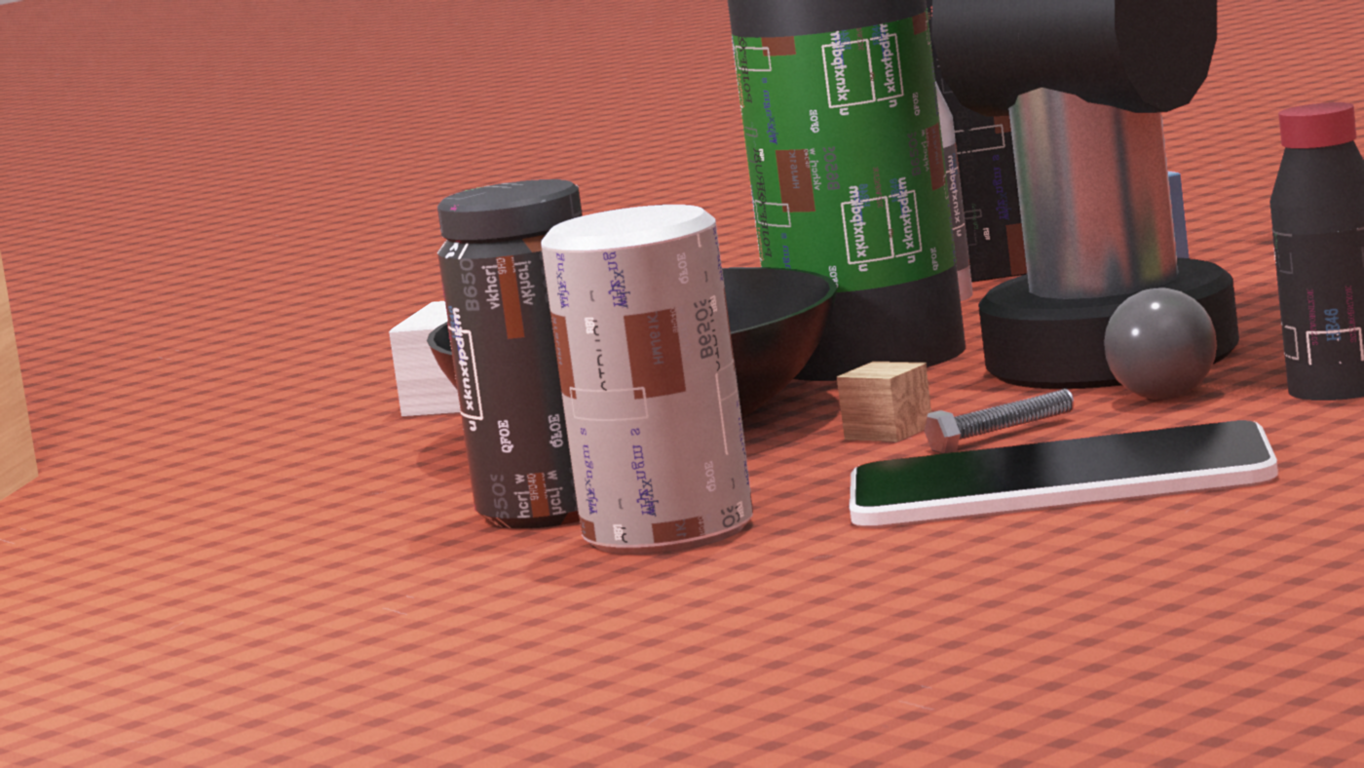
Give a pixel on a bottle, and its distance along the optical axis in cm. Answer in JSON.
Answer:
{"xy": [1320, 251], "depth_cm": 147.8}

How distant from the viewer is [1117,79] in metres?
1.540

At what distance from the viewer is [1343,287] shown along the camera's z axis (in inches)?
58.27

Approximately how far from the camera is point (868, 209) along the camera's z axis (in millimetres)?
1633

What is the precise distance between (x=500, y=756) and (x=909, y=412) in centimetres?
40.5

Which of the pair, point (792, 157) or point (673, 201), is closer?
point (792, 157)

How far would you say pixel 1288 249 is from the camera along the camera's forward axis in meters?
1.487

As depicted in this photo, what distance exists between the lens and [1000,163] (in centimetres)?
182.7

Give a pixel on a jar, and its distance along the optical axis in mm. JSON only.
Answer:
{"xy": [509, 349], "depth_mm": 1433}

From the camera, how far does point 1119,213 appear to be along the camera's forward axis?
1573 mm

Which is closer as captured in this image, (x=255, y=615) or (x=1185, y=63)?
(x=255, y=615)

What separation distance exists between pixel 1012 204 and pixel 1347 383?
369 millimetres

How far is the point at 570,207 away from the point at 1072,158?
0.248 meters

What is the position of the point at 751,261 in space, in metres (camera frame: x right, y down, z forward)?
(0.037, -0.065, 1.977)

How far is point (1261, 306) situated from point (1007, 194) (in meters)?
0.183

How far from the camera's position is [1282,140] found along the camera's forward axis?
148.8 cm

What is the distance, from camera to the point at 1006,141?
1.825m

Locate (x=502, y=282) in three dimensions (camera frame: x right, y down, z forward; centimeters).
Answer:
(-6.9, -3.9, 142.8)

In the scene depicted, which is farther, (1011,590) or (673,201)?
(673,201)
